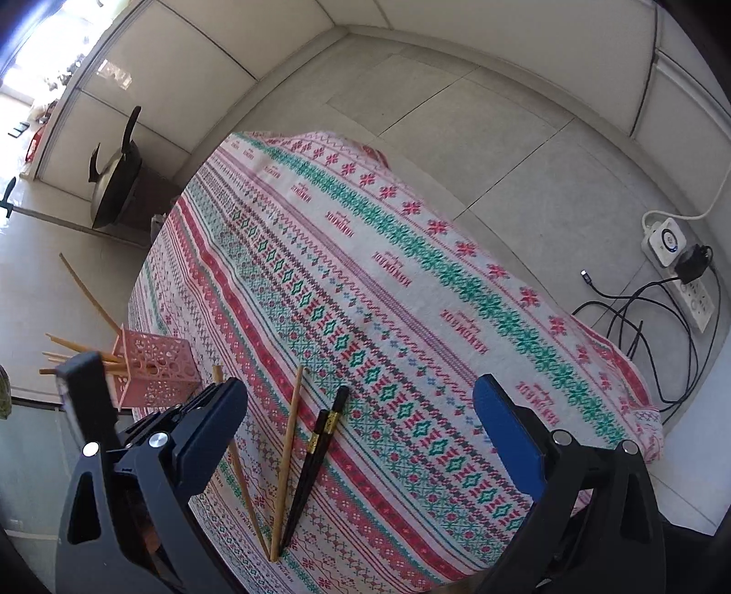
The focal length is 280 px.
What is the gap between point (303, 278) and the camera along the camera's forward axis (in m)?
0.25

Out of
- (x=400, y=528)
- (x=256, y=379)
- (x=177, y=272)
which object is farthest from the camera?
(x=177, y=272)

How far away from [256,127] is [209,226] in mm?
770

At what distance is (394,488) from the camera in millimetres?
177

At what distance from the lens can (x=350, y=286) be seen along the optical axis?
0.747 ft

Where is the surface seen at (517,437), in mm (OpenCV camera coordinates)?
(49, 43, 71)

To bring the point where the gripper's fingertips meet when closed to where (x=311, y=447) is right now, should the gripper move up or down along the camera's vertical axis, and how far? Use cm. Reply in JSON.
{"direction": "down", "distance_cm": 8.3}

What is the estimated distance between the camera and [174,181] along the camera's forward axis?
3.057ft

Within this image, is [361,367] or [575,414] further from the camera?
[361,367]

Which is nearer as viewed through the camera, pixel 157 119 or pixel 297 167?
pixel 297 167

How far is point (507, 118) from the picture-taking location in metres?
0.45

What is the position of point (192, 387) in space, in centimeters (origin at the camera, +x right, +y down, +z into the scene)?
(-20.8, 10.5, 29.2)

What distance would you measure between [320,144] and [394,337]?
0.763 feet

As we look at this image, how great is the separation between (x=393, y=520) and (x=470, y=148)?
1.973ft

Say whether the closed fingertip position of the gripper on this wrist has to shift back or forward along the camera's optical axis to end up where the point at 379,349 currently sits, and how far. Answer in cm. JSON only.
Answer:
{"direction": "forward", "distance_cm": 7.7}

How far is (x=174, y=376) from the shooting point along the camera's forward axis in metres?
0.27

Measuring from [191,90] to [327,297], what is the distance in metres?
1.07

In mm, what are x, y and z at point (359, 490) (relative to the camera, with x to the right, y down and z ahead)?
(-1, 149, 187)

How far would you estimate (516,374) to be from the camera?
6.18 inches

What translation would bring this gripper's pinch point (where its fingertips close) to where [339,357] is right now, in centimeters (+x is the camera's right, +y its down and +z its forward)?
(-1.8, 0.6, 8.8)

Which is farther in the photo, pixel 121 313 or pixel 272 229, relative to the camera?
pixel 121 313

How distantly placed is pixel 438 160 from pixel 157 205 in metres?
0.89

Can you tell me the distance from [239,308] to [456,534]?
0.29 metres

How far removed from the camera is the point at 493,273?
6.91 inches

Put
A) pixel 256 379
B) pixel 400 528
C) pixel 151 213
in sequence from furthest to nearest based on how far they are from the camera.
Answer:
pixel 151 213, pixel 256 379, pixel 400 528

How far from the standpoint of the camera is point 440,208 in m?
0.48

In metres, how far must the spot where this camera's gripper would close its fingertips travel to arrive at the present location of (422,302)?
0.09
